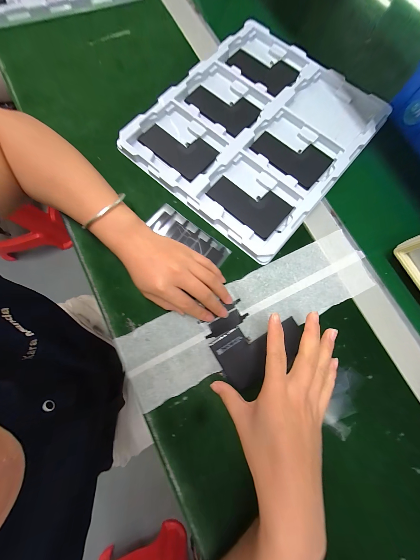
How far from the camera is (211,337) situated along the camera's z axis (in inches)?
9.40

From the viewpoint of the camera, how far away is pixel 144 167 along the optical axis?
0.276 metres

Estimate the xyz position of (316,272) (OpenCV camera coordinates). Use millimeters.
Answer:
(145, -11, 259)

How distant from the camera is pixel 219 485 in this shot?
0.205m

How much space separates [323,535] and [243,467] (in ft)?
0.256

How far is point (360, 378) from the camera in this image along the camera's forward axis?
23.4 cm

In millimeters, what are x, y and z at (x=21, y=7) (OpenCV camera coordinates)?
(-312, -451, 314)

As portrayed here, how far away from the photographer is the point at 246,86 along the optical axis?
0.987 feet

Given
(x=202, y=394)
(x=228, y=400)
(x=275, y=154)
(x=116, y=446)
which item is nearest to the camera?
(x=228, y=400)

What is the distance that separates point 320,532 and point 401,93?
20.54 inches

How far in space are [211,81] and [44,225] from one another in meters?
0.912

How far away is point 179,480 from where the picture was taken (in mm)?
211

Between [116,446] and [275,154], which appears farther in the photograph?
[116,446]

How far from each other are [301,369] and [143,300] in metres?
0.193

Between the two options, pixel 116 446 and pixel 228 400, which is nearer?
pixel 228 400

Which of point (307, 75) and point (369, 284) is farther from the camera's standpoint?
point (307, 75)

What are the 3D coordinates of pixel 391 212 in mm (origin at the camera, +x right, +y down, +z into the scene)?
(337, -125, 353)

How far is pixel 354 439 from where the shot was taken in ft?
0.719

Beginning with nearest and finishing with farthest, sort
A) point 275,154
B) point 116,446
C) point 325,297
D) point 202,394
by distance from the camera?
point 202,394, point 325,297, point 275,154, point 116,446

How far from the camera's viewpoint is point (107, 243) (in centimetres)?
21.9

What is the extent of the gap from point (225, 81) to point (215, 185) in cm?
19.1

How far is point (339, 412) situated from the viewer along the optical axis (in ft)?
0.741

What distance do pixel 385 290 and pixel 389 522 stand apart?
25.4 cm
